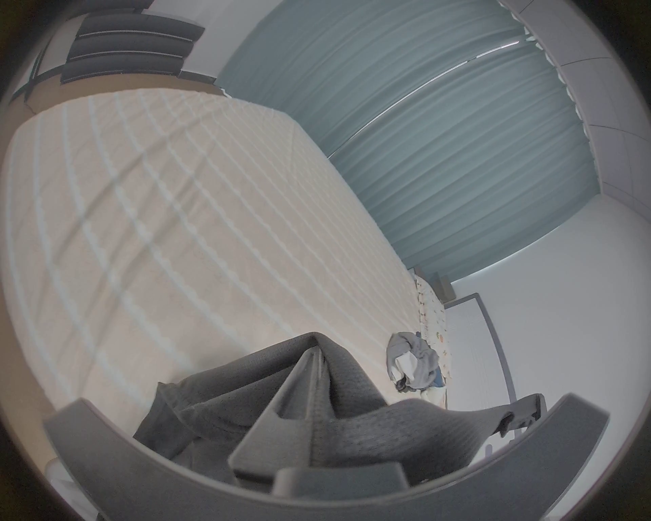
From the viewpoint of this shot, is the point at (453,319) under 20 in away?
no
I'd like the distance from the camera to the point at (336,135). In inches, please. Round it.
Around 51 in.
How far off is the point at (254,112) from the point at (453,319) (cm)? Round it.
approx 195 cm
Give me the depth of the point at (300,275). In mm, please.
Close to 422 mm.
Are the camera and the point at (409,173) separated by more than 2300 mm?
no
